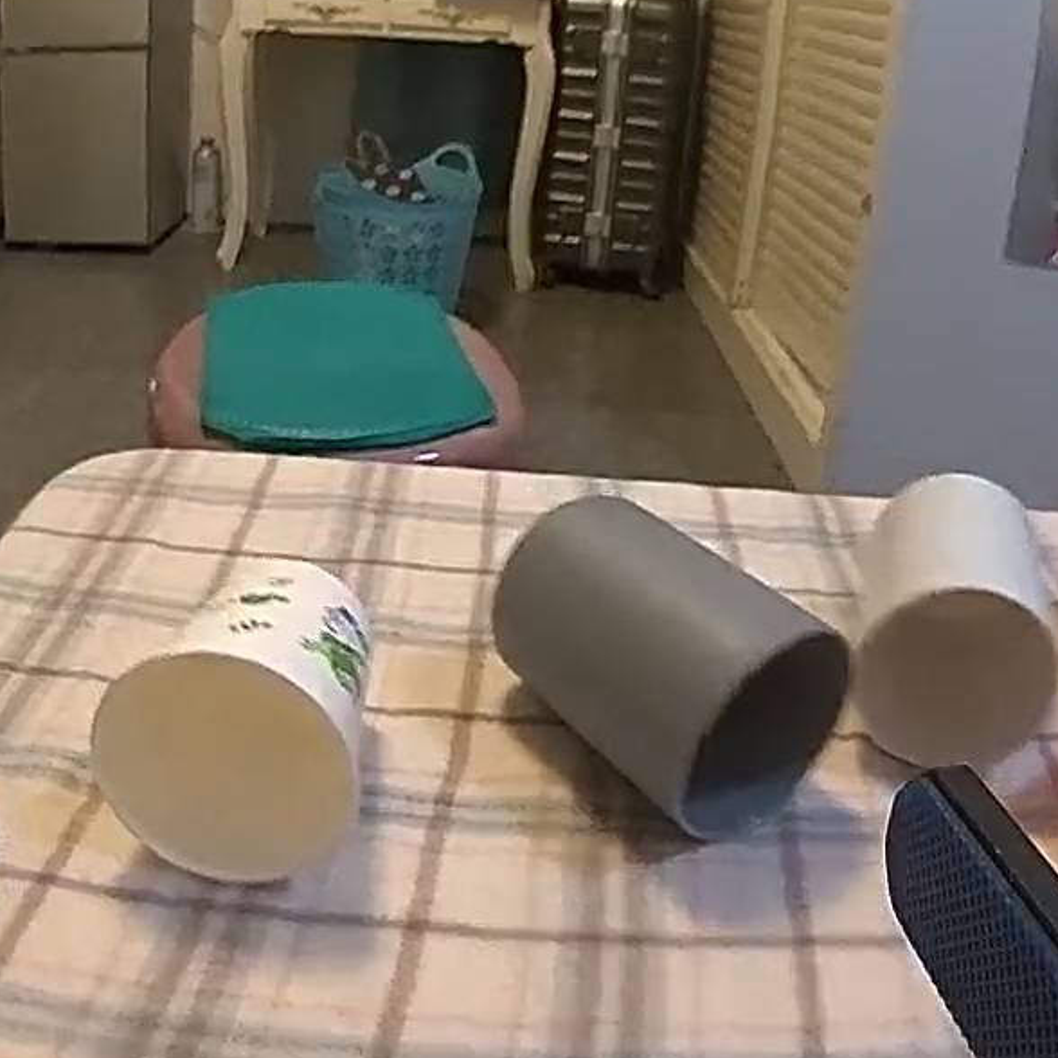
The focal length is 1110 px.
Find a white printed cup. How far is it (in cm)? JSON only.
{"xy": [229, 749], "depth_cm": 27.0}
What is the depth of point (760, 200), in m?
2.108
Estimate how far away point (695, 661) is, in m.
0.289
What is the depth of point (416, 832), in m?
0.308
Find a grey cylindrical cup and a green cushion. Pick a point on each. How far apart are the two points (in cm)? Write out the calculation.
Grey cylindrical cup: at (659, 652), depth ≈ 29.9 cm
Green cushion: at (310, 367), depth ≈ 75.0 cm
Offset across the image ≈ 18.6 cm
Depth offset = 75.0 − 29.9 = 45.1 cm
Straight-line distance = √(offset across the image² + depth offset²) = √(18.6² + 45.1²) = 48.8 cm
